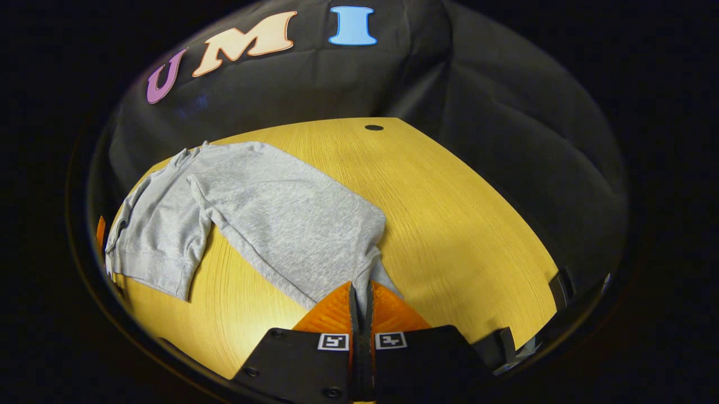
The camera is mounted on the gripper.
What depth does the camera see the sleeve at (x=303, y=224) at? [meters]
I'd say 0.200 m.
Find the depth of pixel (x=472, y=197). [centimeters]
Estimated at 26.3 cm.
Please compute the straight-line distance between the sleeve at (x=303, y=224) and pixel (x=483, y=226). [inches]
About 9.5 in.
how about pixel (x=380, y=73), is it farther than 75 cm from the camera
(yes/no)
no
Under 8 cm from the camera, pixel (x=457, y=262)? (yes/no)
no
